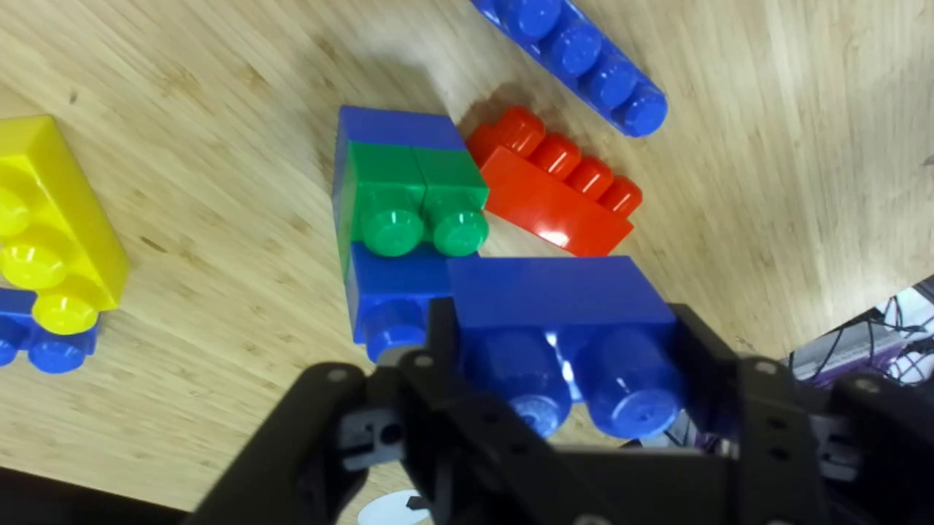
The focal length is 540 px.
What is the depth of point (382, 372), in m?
0.125
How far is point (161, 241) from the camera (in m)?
0.319
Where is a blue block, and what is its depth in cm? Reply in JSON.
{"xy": [546, 24], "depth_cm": 25.1}
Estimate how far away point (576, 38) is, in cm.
25.9
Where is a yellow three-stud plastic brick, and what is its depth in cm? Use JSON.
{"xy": [63, 256], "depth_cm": 25.2}
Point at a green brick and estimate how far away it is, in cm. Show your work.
Pixel: (455, 187)
Edge pixels: (423, 204), (487, 194)
Span in pixels = √((487 − 423)² + (204 − 194)²) = 65 px
Real span ≈ 3.2 cm
Distance = focal length × real span ÷ span in pixels = 540 × 3.2 ÷ 65 = 26.6 cm
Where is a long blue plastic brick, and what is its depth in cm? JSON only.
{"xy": [552, 312], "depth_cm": 15.0}
